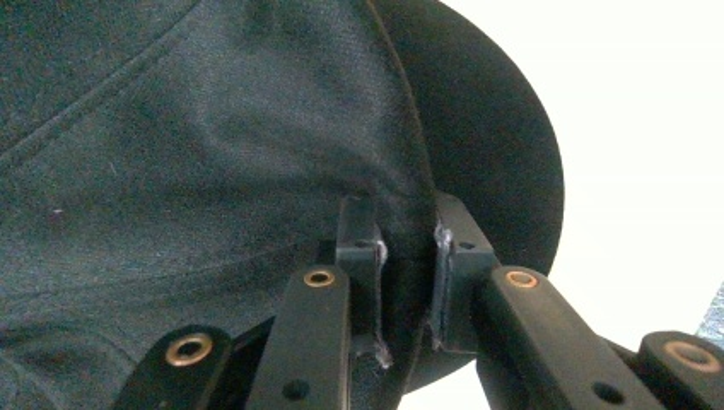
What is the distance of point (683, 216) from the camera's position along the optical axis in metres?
0.198

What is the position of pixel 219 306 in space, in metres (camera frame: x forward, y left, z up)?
(0.149, 0.057, -0.041)

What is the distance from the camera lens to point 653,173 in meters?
0.199

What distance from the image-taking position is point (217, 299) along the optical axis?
148 millimetres

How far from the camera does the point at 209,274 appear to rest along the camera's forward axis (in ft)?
0.482

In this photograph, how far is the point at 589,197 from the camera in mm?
207

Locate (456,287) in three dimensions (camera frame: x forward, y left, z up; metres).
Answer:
(0.080, -0.021, -0.018)

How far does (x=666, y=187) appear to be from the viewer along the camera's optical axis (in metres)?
0.199

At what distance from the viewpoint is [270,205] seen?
14.5cm

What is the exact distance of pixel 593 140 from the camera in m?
0.204

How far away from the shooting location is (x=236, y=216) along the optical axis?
0.147 meters
